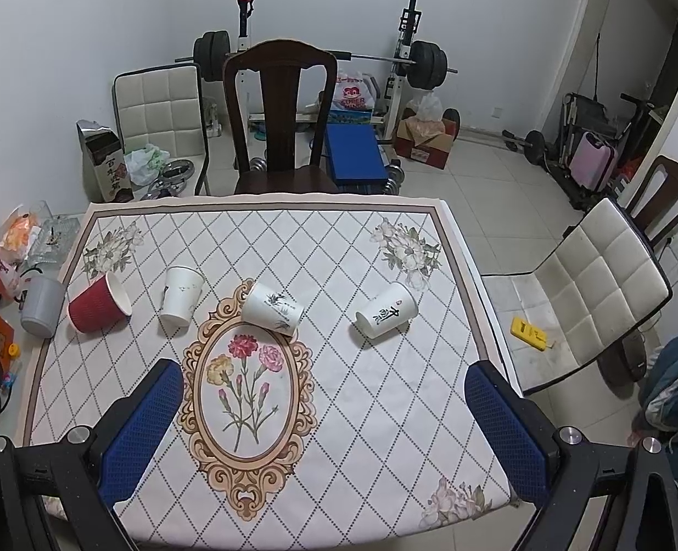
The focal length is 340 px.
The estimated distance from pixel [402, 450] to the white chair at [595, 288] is 85cm.
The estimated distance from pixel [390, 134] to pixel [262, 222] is 183cm.
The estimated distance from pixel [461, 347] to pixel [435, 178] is 182cm.
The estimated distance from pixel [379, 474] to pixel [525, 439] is 45cm.
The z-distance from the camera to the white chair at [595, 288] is 85cm.
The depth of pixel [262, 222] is 72cm.
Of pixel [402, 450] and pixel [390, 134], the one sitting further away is pixel [390, 134].
